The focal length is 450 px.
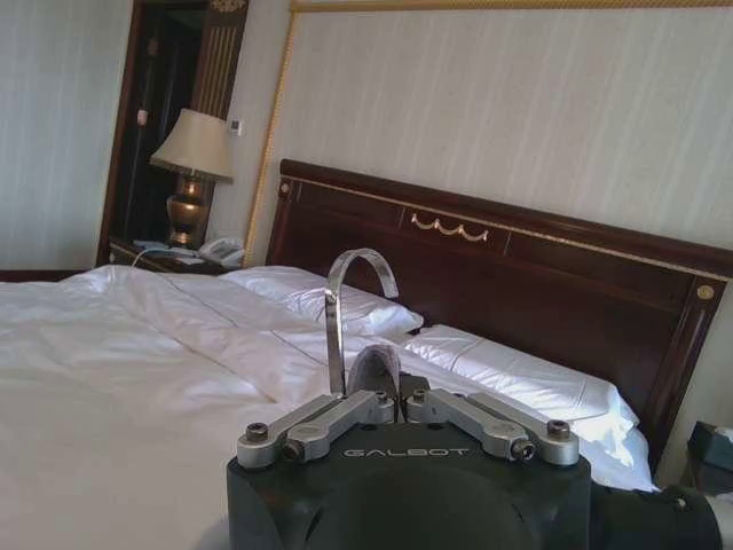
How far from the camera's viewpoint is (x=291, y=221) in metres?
2.372

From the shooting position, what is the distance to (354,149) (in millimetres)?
2215

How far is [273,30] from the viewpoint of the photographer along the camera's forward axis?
2.479 m

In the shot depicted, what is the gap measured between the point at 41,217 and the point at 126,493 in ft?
10.583

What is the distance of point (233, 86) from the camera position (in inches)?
104.38

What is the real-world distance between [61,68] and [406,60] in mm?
2407

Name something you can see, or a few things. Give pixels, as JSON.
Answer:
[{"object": "hook", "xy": [336, 325]}]

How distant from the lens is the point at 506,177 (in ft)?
6.020

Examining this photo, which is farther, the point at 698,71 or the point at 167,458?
the point at 698,71

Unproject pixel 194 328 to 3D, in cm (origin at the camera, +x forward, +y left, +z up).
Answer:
(122.4, 47.4, -12.9)

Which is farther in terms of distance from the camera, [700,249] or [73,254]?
[73,254]

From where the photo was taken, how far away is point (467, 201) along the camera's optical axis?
1.863m

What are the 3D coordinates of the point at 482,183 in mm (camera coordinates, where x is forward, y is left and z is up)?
(1886, -477, 405)

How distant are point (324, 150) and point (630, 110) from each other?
53.64 inches

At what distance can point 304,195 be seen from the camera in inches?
91.34

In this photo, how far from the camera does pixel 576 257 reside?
165.1 centimetres

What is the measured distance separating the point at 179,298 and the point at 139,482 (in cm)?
80.2
